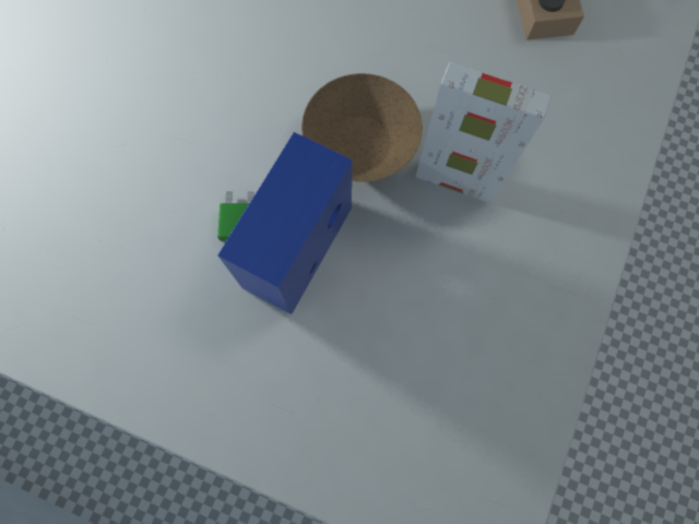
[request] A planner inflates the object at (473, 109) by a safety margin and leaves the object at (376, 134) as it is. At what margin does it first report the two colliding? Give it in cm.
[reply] 0.6 cm
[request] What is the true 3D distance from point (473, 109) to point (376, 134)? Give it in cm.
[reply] 17.3 cm
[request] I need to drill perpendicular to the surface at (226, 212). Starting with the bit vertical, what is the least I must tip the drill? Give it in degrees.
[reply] 2 degrees
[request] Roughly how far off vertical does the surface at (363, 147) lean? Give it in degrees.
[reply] 90 degrees
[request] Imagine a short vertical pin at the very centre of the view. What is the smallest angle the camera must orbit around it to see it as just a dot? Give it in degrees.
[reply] 16 degrees
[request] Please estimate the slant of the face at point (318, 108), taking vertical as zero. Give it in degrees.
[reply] 36 degrees
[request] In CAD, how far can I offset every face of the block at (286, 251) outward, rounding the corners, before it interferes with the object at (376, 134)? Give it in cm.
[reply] 0.8 cm
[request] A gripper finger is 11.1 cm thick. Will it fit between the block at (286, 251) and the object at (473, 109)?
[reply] no
